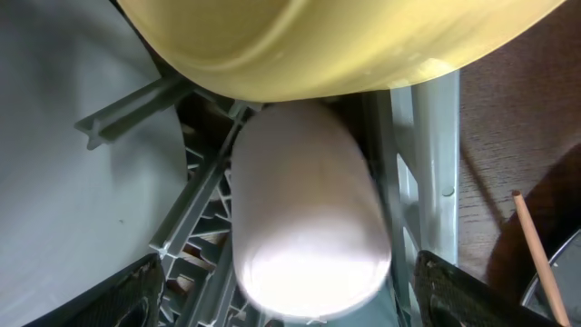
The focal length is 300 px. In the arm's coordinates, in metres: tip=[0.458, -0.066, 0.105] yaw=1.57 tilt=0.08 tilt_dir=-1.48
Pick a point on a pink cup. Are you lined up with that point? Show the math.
Pink cup: pixel (304, 209)
Where the gripper would land: (290, 254)
Gap right in the image ≈ 0.005 m
Gap up in the image ≈ 0.013 m
Image right, in the arm's axes = (cos(yaw), sin(yaw)) = (cos(1.57), sin(1.57)) = (0.001, 1.000)
Image up, in the arm's axes = (-sin(yaw), cos(yaw)) = (-1.000, 0.001)
Move = gap right × image right + gap up × image up = 0.005 × (0.001, 1.000) + 0.013 × (-1.000, 0.001) = (-0.013, 0.005) m
New position = tip + move = (0.458, -0.066) + (-0.013, 0.005) = (0.445, -0.061) m
Distance to move = √((-0.013)² + 0.005²) = 0.014 m
Lined up (within 0.02 m)? 0.014 < 0.02, so yes
